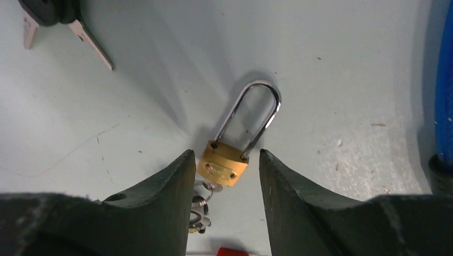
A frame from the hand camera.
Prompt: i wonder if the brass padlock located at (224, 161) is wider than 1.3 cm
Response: Yes.

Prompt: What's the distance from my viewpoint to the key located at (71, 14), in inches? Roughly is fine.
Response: 5 in.

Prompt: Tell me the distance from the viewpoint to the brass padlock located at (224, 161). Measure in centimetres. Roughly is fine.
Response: 15 cm.

